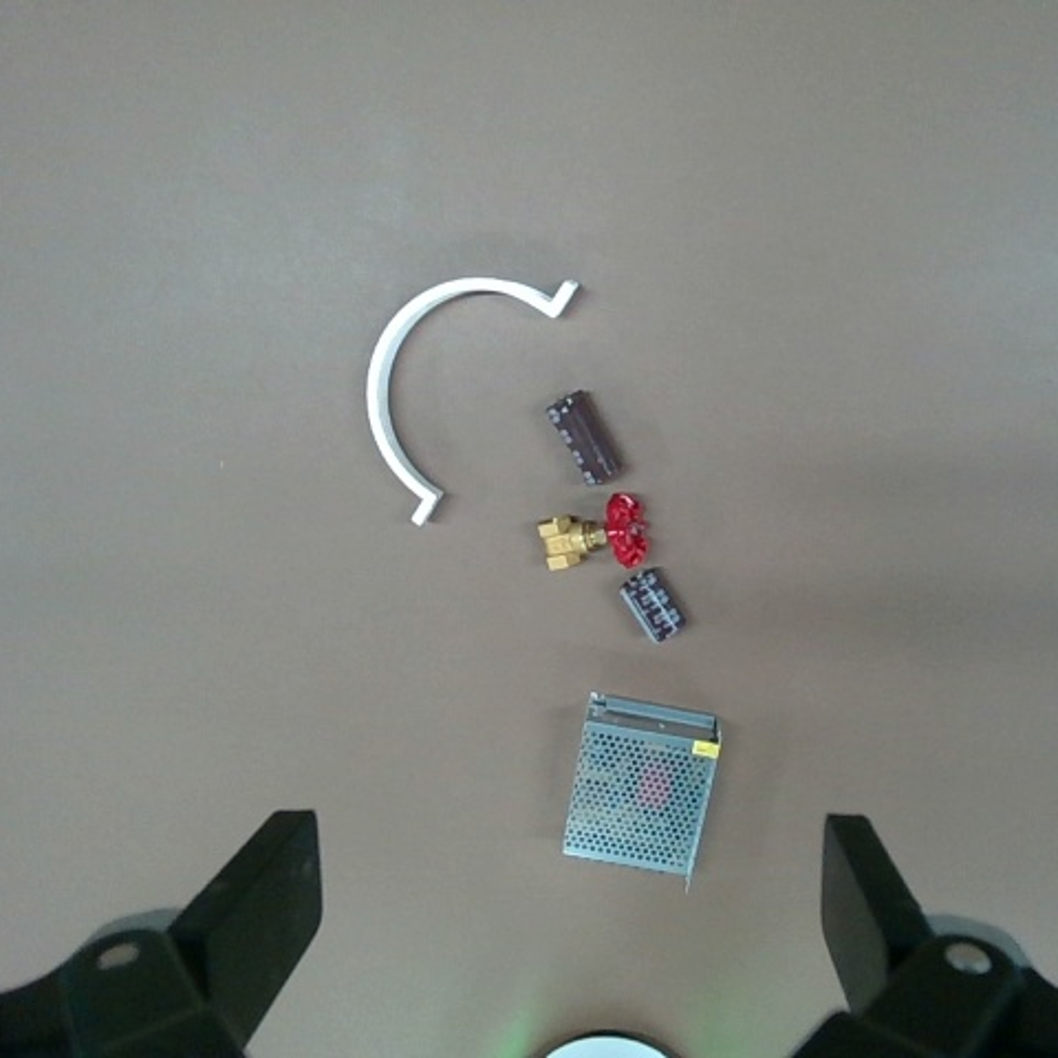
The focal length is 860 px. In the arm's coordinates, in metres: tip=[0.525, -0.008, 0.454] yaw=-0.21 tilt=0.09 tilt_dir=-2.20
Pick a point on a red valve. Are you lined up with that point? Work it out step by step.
Red valve: at (624, 527)
Where the gripper would land: (632, 523)
Offset right in the image ≈ -0.005 m
Offset up in the image ≈ -0.002 m
Image right, in the arm's axes = (cos(yaw), sin(yaw)) = (cos(-0.21), sin(-0.21)) = (0.978, -0.208)
Image up, in the arm's axes = (-sin(yaw), cos(yaw)) = (0.208, 0.978)
Move = offset right · image right + offset up · image up = -0.005 · (0.978, -0.208) + (-0.002) · (0.208, 0.978) = (-0.005, -0.001) m
Goal = tip + move = (0.525, -0.008) + (-0.005, -0.001) = (0.520, -0.009) m
Distance to move = √((-0.005)² + (-0.001)²) = 0.005 m
Lined up (within 0.02 m)? 0.005 < 0.02, so yes
